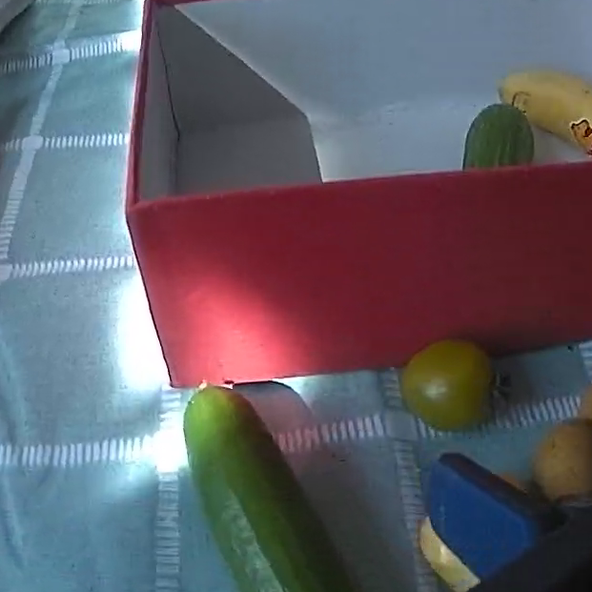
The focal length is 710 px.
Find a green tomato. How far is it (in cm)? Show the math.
Position in the image: (452, 384)
Endpoints: (447, 339), (447, 431)
Apparent span = 431 - 339 = 92 px
Physical span: about 3.4 cm
Distance from the camera = focal length * physical span / apparent span = 710 * 3.4 / 92 = 26.2 cm
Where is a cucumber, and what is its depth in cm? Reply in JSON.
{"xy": [500, 136], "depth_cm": 31.2}
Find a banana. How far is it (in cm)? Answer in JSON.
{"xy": [585, 122], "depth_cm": 32.7}
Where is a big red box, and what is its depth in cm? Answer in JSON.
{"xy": [485, 273], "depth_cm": 23.7}
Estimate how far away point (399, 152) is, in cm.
36.5
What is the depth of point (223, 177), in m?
0.369
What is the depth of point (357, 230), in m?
0.223
